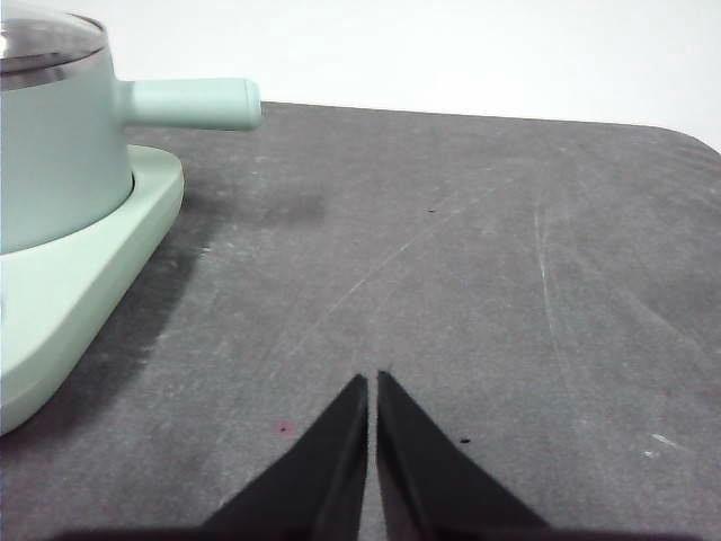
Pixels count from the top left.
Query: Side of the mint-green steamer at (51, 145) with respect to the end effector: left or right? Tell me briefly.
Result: Aligning the TCP with the mint-green steamer at (51, 145) requires a shift to the left.
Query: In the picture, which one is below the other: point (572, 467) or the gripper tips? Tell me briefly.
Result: In the picture, point (572, 467) is below the gripper tips.
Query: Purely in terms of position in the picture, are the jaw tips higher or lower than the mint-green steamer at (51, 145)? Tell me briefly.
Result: The jaw tips are lower in the picture.
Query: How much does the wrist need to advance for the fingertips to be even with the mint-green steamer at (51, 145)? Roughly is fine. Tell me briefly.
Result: The gripper's remaining advance to be level with the mint-green steamer at (51, 145) is 6 inches.
